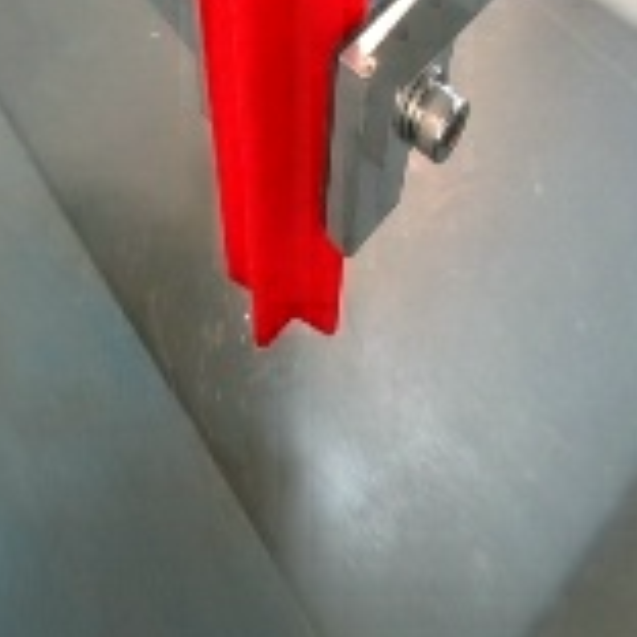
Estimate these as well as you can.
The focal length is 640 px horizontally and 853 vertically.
The camera sees the spot at pixel (602, 55) at a depth of 32.6 centimeters.
The distance between the lens and the spot at pixel (553, 251) is 28.1 centimeters.
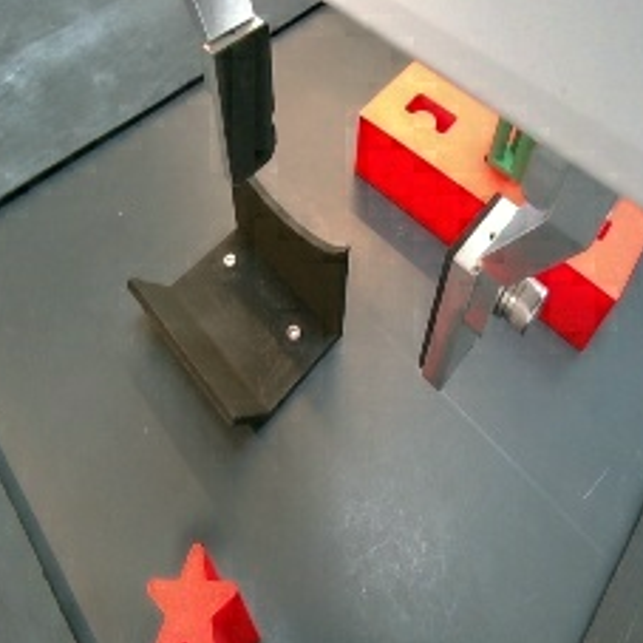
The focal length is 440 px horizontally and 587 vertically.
The camera sees the spot at pixel (474, 525) at a depth of 28.2 centimeters.
The distance between the lens and the spot at pixel (287, 177) is 42.4 centimeters.
